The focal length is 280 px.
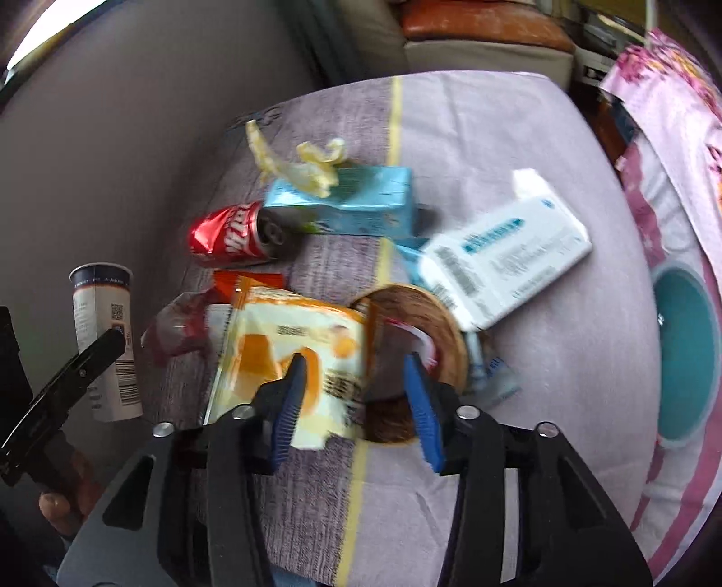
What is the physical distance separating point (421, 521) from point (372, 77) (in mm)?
1184

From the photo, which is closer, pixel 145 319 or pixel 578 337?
pixel 578 337

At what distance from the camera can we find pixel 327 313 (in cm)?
14.6

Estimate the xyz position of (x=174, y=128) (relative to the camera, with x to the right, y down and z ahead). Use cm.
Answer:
(-35.9, -32.2, 38.9)

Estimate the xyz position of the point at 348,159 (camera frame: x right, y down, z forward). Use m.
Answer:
(-0.009, -0.142, 0.277)

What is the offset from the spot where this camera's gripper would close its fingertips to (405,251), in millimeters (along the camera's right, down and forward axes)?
(31, -63, 50)

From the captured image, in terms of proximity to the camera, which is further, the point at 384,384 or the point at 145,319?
the point at 145,319

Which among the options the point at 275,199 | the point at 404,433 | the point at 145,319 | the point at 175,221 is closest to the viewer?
the point at 404,433

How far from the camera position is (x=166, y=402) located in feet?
0.81

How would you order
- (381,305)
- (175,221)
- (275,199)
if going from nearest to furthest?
(381,305)
(275,199)
(175,221)

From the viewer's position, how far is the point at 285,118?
35.2 cm

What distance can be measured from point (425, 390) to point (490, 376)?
108mm

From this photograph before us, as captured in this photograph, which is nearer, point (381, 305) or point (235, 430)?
point (235, 430)

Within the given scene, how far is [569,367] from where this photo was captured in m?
0.15

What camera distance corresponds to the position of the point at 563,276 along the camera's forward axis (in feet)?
0.57

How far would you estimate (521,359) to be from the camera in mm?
167

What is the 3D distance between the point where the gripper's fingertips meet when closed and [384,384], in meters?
0.04

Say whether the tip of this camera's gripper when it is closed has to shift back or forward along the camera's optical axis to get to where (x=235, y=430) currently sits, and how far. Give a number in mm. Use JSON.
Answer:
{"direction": "back", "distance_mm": 62}

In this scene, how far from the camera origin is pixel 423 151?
0.823 feet

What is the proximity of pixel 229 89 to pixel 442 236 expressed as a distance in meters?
0.68

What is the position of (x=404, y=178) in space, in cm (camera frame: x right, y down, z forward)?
(3.5, -8.2, 19.0)

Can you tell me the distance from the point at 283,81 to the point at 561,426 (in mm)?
1034

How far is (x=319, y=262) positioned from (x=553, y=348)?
206 millimetres

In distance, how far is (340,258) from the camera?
239mm

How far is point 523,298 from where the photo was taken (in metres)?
0.15

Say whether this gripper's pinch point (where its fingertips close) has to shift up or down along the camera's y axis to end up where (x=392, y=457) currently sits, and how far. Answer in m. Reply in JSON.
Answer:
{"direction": "down", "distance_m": 0.081}

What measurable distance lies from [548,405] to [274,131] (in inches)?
17.80
